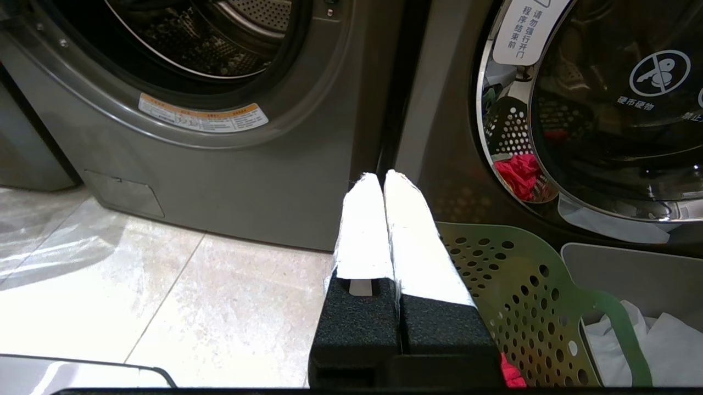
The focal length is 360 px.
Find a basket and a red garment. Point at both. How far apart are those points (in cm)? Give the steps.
Basket: pixel (533, 305), depth ≈ 56.0 cm
Red garment: pixel (518, 169), depth ≈ 51.2 cm
Gap in the image plane ≈ 21.8 cm
Depth gap = 56.0 − 51.2 = 4.8 cm
Straight-line distance = √(gap in the image plane² + depth gap²) = √(21.8² + 4.8²) = 22.3 cm
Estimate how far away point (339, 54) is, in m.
0.493
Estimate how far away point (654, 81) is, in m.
0.394
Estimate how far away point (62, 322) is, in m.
0.679
